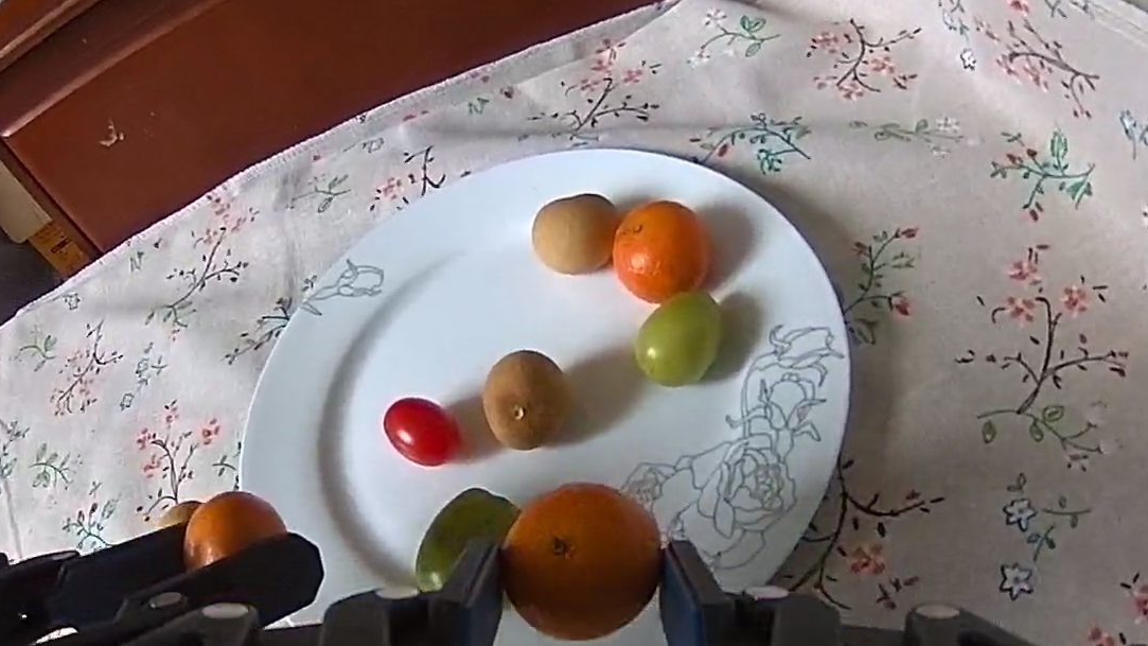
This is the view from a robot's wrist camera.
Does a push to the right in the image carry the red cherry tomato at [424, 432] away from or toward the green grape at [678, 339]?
toward

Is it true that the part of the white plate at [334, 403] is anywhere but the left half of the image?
no

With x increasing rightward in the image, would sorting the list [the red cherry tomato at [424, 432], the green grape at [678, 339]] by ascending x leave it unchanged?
yes

